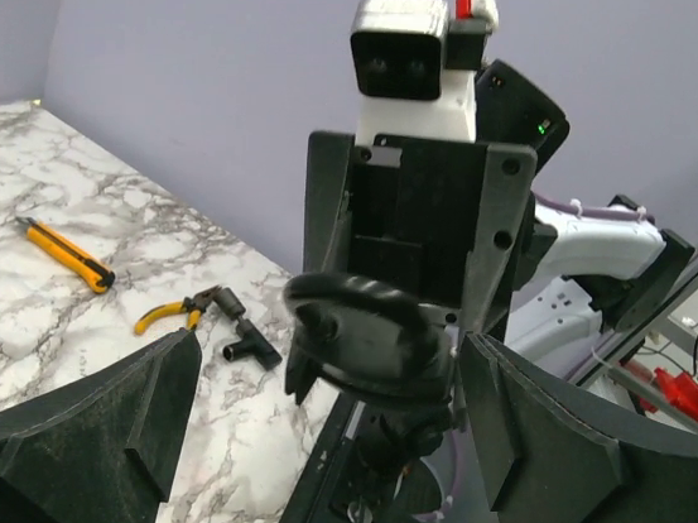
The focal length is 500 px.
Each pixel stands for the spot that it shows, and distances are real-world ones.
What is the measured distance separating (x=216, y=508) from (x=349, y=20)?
649mm

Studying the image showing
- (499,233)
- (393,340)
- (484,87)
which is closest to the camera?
(393,340)

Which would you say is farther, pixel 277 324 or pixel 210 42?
pixel 210 42

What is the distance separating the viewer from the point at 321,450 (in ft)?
1.926

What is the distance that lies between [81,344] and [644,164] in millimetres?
751

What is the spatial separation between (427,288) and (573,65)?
55.6cm

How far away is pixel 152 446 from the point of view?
0.368 ft

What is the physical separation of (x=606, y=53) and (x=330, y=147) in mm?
583

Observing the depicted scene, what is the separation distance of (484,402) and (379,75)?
0.168m

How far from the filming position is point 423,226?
0.806 feet

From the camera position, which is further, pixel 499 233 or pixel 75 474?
pixel 499 233

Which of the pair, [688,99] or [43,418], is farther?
[688,99]

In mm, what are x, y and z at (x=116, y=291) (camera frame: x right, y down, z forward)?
(-293, 38, 622)

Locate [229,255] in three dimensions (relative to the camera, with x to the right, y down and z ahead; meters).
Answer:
(-0.196, -0.009, 0.810)

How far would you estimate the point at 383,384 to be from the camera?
0.172m

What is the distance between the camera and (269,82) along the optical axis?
2.563 feet

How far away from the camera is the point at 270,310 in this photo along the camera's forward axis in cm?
75.2

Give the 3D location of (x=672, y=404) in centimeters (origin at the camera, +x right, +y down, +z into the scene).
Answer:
(77.4, 34.3, 115.6)

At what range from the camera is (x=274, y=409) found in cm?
59.9

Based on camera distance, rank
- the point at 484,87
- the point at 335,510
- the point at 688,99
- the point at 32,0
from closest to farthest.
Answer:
1. the point at 484,87
2. the point at 335,510
3. the point at 688,99
4. the point at 32,0

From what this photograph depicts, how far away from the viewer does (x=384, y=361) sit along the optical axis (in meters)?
0.167

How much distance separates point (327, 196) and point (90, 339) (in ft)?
1.418

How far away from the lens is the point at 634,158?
68.4 cm
